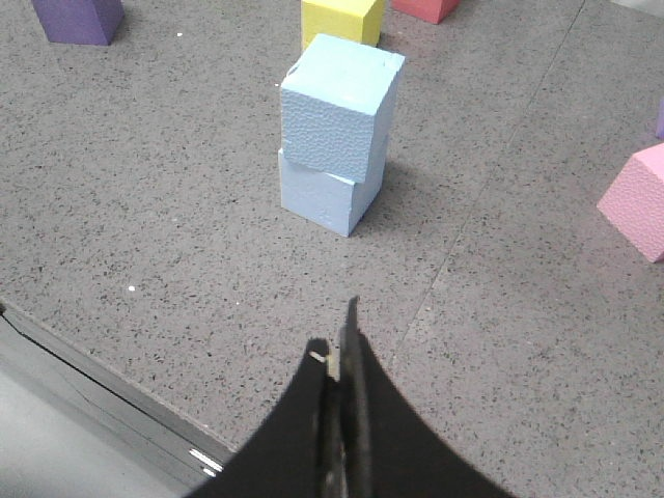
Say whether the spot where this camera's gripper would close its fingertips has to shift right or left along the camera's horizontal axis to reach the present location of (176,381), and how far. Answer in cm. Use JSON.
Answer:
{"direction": "left", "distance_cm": 9.6}

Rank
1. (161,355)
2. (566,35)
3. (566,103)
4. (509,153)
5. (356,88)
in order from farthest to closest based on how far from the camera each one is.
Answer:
(566,35)
(566,103)
(509,153)
(161,355)
(356,88)

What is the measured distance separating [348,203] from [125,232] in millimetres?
167

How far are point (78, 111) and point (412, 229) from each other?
31.1 centimetres

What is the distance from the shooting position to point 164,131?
44.6 cm

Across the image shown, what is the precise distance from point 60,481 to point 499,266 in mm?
896

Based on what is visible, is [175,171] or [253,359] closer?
[253,359]

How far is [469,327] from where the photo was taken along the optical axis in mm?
345

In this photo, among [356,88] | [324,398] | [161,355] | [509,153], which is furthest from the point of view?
[509,153]

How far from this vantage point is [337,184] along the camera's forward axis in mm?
345

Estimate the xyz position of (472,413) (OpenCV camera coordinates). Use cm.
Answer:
(8.7, 10.7, 31.1)

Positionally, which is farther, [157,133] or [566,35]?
[566,35]

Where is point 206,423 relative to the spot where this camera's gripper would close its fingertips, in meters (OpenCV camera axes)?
(-0.074, 0.077, 0.184)

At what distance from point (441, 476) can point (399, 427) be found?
13mm

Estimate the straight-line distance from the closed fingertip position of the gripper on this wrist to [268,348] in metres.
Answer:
0.221

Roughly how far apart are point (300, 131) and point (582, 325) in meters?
0.230

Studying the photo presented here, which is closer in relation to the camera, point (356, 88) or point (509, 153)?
point (356, 88)

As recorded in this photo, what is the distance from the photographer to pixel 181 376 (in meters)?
0.317

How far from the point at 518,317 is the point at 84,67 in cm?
44.6

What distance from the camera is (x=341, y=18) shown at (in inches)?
18.40

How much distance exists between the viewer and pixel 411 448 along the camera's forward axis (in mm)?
72

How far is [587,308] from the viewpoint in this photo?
35.7 cm

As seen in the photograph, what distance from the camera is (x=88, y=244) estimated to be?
1.221 feet

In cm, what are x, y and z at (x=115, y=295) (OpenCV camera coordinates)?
(-14.5, 3.9, 34.9)

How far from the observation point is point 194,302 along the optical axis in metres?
0.347

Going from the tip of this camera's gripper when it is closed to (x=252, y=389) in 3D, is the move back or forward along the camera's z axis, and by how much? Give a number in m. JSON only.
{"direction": "forward", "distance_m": 0.197}

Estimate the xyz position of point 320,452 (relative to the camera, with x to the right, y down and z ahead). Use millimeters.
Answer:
(-1, 30, 71)
